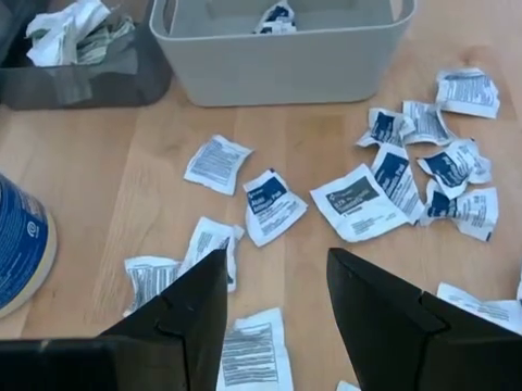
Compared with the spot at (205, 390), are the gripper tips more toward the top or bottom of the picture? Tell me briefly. The gripper tips are nearer the top of the picture than the spot at (205, 390).
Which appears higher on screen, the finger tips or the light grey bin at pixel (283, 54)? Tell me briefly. The light grey bin at pixel (283, 54) is higher in the shot.
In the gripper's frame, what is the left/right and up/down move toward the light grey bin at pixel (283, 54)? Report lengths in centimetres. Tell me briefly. Slide 2 cm right and 7 cm up.
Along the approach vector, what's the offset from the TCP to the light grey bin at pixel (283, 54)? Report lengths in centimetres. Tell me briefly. Approximately 18 cm.
